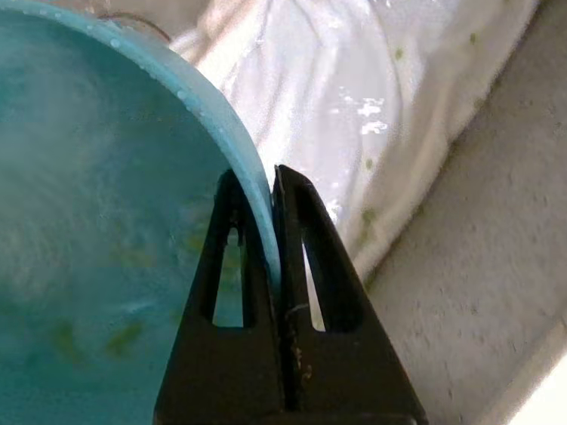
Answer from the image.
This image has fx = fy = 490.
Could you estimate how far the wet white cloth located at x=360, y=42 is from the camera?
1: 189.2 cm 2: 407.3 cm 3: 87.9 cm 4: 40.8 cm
4

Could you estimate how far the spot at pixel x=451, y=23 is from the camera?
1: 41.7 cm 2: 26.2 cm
1

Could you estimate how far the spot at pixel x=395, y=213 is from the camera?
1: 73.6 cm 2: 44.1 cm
2

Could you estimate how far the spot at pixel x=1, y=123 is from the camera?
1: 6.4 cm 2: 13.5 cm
2

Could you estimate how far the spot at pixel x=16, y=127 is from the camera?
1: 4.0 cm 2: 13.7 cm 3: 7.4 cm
2

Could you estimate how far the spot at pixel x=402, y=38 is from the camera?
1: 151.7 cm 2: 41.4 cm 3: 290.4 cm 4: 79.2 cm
2

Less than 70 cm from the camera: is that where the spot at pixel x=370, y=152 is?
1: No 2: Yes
2

